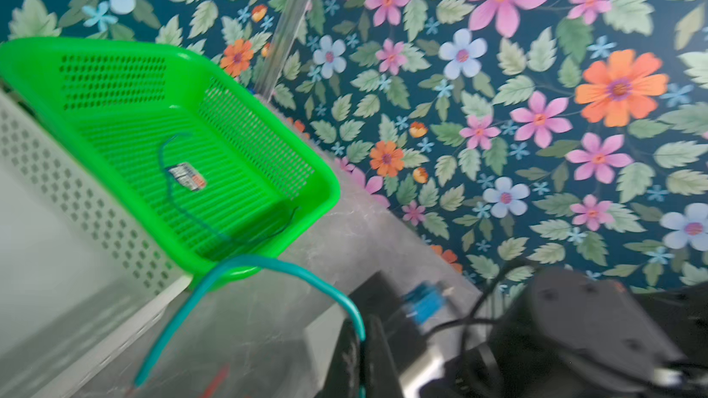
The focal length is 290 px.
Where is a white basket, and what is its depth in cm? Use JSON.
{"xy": [77, 281], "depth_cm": 27.9}
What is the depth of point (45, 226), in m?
0.295
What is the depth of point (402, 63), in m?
0.639
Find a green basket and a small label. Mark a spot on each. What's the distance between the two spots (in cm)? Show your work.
Green basket: pixel (139, 105), depth ≈ 46.7 cm
Small label: pixel (188, 176), depth ≈ 42.8 cm
Offset in the image plane ≈ 14.9 cm
Depth offset = 46.7 − 42.8 = 3.9 cm
Distance = √(offset in the image plane² + depth offset²) = √(14.9² + 3.9²) = 15.4 cm
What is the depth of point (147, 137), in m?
0.441
